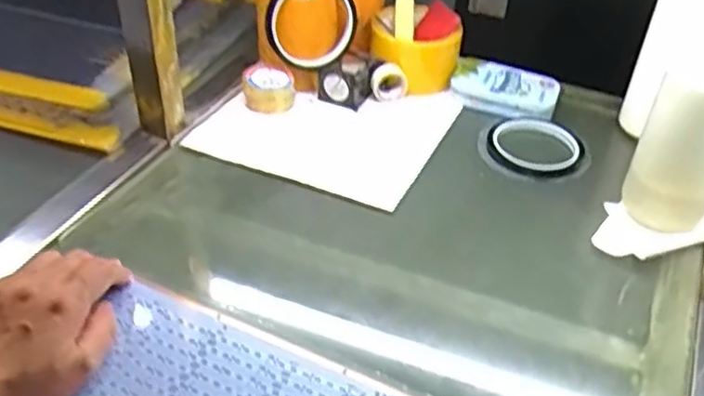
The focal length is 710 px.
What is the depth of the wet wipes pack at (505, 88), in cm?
73.1
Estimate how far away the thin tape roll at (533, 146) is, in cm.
67.8
